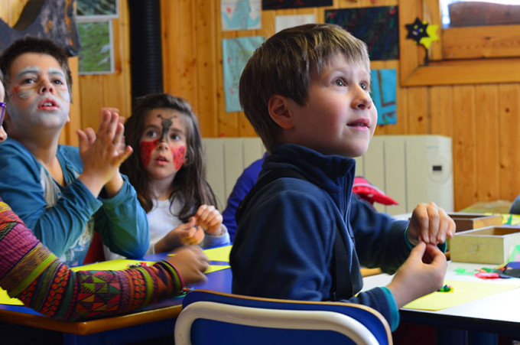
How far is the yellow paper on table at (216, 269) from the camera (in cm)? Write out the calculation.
Endpoints: (205, 272), (229, 266)
Actual size: about 6.9 cm
Size in the image = sqrt((229 - 205)^2 + (272 - 266)^2) = 25 px
Focal length: about 1110 px
Distance from the camera = focal length * actual size / size in the image = 1110 * 6.9 / 25 = 306.4 cm
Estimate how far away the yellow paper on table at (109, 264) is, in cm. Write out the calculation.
Endpoints: (73, 267), (149, 266)
Actual size: about 21.0 cm
Size in the image = sqrt((149 - 73)^2 + (267 - 266)^2) = 76 px
Distance from the camera = focal length * actual size / size in the image = 1110 * 21.0 / 76 = 306.7 cm
